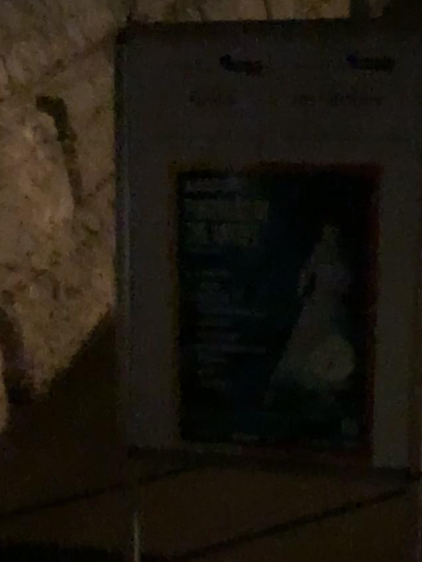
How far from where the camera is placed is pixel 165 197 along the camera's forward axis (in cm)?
217

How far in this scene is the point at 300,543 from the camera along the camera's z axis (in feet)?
8.02

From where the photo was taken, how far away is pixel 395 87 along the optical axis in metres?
2.01

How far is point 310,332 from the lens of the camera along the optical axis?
212 centimetres

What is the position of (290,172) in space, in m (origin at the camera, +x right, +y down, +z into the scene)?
(0.15, -0.21, 2.09)

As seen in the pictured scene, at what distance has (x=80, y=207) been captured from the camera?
3.73 metres

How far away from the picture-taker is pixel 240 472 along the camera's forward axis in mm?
2607

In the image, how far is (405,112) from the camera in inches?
79.3

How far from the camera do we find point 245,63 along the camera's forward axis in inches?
82.6

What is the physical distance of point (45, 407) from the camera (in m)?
3.22

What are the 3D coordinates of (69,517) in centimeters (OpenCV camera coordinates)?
(-34, 58, 261)
